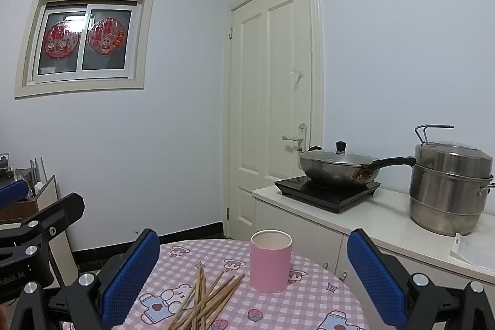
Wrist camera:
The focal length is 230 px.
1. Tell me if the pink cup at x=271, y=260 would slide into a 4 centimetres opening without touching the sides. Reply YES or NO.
NO
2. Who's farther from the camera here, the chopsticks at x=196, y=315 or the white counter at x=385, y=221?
the white counter
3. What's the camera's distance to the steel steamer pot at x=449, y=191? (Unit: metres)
0.434 metres
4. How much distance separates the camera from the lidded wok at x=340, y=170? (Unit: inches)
27.7 inches
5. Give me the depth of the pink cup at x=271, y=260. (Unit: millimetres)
399 millimetres
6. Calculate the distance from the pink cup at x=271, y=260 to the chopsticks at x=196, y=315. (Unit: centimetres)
17.1 centimetres
